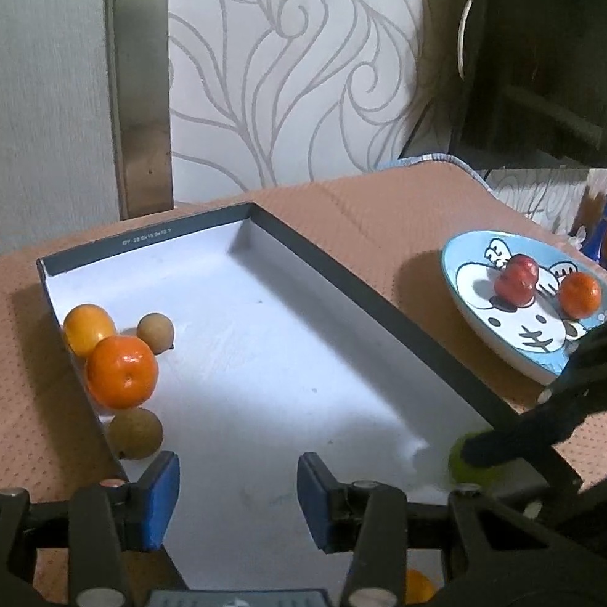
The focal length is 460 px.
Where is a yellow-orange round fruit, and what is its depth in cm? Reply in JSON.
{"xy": [89, 329], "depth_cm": 25.5}
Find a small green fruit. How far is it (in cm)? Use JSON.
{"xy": [468, 467], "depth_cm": 19.9}
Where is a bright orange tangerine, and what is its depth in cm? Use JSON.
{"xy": [121, 372], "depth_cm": 22.7}
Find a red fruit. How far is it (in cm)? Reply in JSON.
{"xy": [516, 281], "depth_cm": 31.5}
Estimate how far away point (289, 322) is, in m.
0.305
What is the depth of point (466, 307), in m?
0.275
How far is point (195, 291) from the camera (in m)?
0.326
